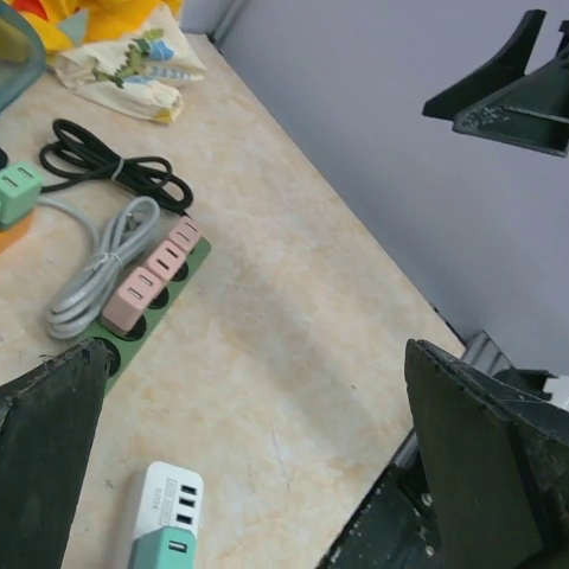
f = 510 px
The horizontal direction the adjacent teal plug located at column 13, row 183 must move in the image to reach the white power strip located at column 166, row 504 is right.
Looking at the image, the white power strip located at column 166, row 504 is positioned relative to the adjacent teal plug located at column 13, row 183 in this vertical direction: down.
